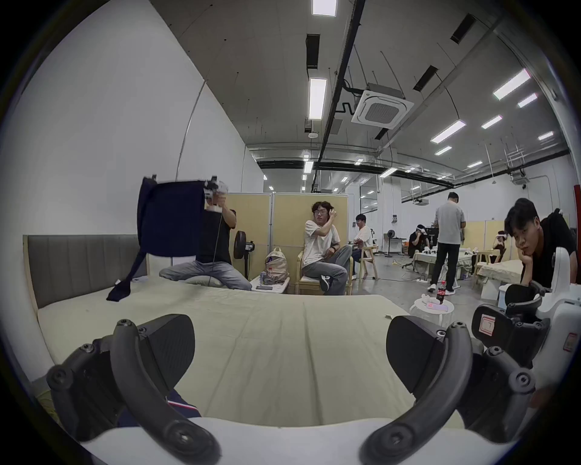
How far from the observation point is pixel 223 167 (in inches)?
112.84

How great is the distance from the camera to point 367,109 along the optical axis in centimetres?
256.9

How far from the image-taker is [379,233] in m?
7.390

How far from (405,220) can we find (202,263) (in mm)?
8716

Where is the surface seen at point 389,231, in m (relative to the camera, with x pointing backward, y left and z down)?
(-6.799, -4.396, -0.094)

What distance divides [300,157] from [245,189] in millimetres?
4023

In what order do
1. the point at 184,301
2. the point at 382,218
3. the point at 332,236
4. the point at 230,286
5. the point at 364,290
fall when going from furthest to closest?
the point at 382,218 > the point at 364,290 > the point at 332,236 > the point at 230,286 > the point at 184,301

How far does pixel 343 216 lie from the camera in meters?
2.072

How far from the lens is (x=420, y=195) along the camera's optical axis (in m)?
7.331

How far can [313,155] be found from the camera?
7.247m

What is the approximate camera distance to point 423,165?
687.9 cm

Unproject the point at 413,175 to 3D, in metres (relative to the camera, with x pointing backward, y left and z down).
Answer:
(-6.595, -5.931, -2.769)

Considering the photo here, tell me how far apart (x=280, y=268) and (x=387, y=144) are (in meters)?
6.469

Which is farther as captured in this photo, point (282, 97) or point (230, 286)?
point (282, 97)

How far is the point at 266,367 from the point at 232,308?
493 millimetres

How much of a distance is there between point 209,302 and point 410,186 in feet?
31.554

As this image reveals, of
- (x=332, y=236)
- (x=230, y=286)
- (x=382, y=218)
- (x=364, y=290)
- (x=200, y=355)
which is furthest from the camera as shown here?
(x=382, y=218)

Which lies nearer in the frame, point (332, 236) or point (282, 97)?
point (332, 236)

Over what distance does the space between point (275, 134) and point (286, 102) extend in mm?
2155

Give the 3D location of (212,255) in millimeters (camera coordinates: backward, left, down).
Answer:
(-1407, 689, 200)

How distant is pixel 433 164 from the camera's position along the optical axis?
6848mm

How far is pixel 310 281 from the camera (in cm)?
164.2
